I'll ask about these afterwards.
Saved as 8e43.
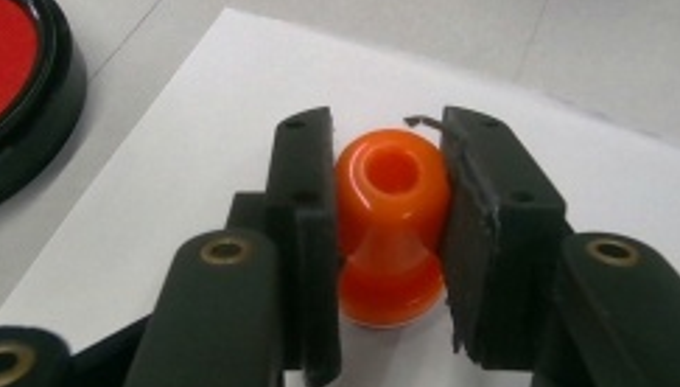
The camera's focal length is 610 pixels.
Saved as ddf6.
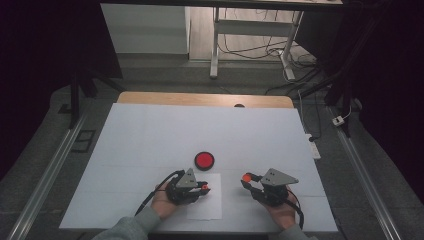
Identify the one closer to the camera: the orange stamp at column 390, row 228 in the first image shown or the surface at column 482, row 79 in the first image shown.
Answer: The orange stamp at column 390, row 228 in the first image shown
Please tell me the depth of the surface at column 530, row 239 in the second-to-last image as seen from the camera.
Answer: 74 mm
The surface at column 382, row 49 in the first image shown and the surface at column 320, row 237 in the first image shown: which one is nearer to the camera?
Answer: The surface at column 320, row 237 in the first image shown
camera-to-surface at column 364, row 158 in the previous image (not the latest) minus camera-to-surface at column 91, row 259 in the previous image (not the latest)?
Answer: -30 mm
